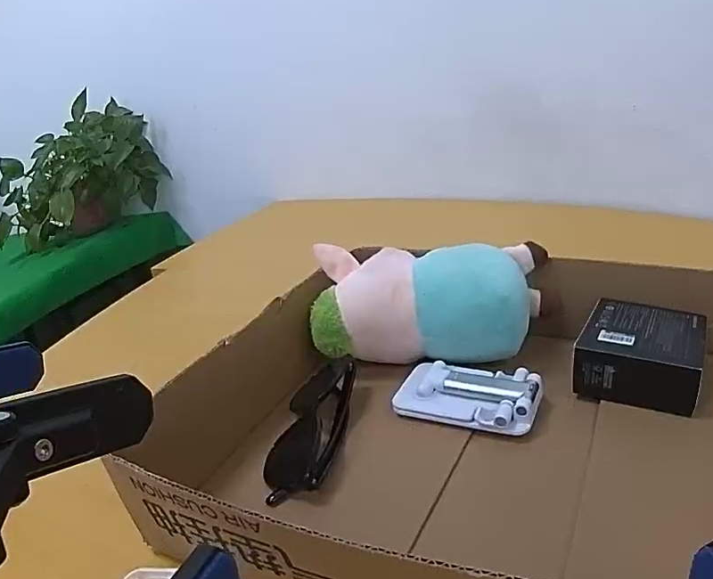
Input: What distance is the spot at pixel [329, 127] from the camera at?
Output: About 106.4 cm.
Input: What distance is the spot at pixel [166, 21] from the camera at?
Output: About 113.7 cm.
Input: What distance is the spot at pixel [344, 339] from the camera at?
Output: About 44.9 cm.
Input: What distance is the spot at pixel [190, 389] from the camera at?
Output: About 36.0 cm.
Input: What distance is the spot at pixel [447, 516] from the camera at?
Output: About 30.5 cm.
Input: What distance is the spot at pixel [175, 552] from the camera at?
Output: About 30.3 cm.
